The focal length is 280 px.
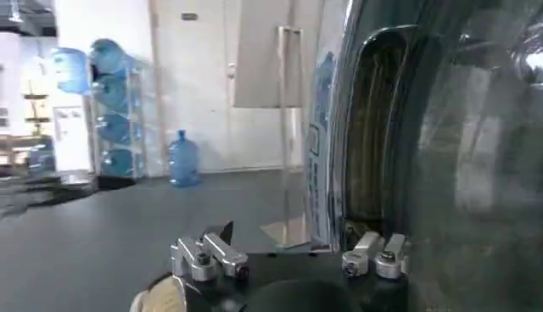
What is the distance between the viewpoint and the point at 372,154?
22.9 cm

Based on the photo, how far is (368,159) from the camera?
0.229 m
